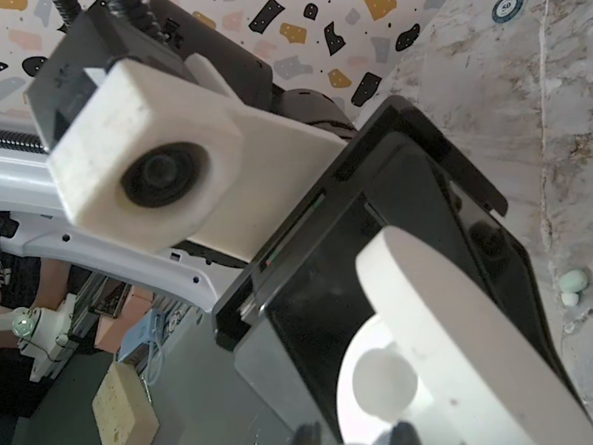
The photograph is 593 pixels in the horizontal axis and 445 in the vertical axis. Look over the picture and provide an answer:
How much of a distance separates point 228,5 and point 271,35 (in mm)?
70

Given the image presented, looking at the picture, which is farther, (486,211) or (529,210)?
(529,210)

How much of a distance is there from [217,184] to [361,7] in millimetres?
664

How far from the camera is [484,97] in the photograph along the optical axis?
52.6 centimetres

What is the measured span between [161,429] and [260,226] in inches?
28.91

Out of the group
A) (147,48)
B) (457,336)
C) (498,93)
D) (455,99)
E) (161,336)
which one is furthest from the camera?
(161,336)

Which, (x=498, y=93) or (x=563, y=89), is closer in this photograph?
(x=563, y=89)

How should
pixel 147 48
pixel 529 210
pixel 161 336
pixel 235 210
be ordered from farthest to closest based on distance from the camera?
pixel 161 336
pixel 529 210
pixel 235 210
pixel 147 48

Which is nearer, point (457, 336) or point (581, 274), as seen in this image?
point (457, 336)

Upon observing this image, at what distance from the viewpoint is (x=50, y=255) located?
42.4 cm

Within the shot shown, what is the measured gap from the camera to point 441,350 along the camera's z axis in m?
0.08

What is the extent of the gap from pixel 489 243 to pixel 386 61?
66.4cm

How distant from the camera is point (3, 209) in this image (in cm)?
33.9

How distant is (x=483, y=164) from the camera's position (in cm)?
49.6

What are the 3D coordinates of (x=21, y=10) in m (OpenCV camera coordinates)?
(-0.334, -0.247, 0.631)

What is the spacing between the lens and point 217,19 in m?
0.68

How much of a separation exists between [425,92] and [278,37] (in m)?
0.24

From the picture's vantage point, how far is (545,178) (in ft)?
1.42

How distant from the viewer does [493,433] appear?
73mm

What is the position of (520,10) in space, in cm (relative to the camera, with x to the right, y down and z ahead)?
(26.3, -23.2, 53.1)

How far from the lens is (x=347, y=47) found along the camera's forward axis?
73.7 cm

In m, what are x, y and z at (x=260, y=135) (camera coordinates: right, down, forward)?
(-0.010, -0.024, 0.141)

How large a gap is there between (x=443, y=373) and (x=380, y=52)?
2.413 ft
